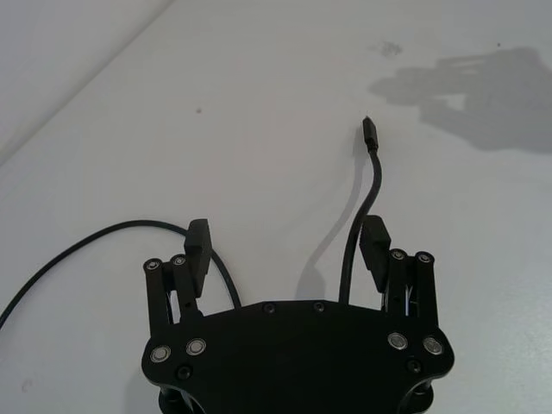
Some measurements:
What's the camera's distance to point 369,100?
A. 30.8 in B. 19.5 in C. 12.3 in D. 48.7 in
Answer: C
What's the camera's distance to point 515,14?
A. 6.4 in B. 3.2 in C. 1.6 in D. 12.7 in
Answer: D
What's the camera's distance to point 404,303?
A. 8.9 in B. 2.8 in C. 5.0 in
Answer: C
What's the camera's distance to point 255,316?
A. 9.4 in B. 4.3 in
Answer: B
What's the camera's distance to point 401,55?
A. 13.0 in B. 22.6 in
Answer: A
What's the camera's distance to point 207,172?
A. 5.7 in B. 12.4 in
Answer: B
